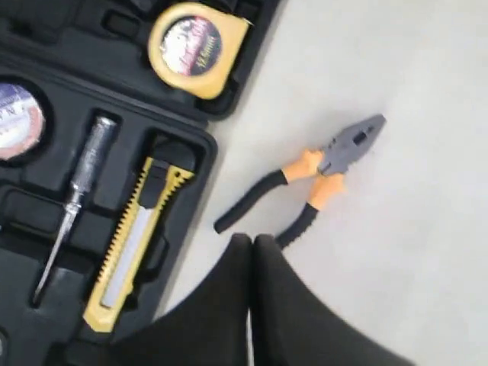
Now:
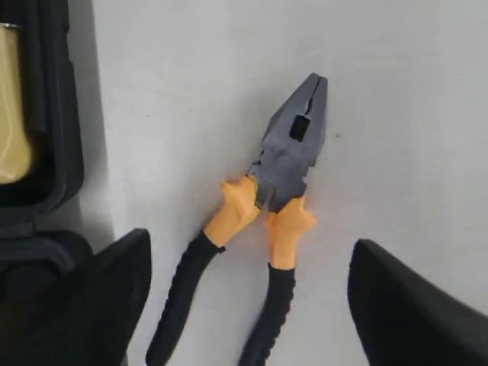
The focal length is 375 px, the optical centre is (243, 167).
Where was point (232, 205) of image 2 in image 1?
[305, 162]
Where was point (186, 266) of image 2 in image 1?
[264, 183]
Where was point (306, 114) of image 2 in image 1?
[366, 133]
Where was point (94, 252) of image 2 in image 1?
[215, 154]
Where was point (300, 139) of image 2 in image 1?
[357, 144]
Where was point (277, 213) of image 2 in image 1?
[326, 177]
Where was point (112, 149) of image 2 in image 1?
[251, 103]
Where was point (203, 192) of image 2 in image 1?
[288, 149]
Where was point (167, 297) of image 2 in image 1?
[243, 195]
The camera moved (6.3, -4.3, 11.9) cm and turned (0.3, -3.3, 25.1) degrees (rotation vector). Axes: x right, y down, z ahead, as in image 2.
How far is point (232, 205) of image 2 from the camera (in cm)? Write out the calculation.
Match in image 1: (305, 162)
Lens distortion: small
With the camera's turn undone = (305, 162) rotated by (-0.3, 3.3, -25.1) degrees = (319, 133)
Disparity in x = 319 − 232 = 87 px
Pixels from centre = 319 − 243 = 76 px
Depth = (focal length × move right − pixels from centre × move ahead) / disparity = (375 × 6.3 − 76 × 11.9) / 87 = (2362.5 − 904.4) / 87 = 1458.1 / 87 = 16.8 cm
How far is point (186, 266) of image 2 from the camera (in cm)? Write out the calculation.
Match in image 1: (264, 183)
Lens distortion: small
With the camera's turn undone = (264, 183) rotated by (-0.3, 3.3, -25.1) degrees = (290, 170)
Disparity in x = 290 − 186 = 104 px
Pixels from centre = 290 − 243 = 47 px
Depth = (focal length × move right − pixels from centre × move ahead) / disparity = (375 × 6.3 − 47 × 11.9) / 104 = (2362.5 − 559.3) / 104 = 1803.2 / 104 = 17.3 cm
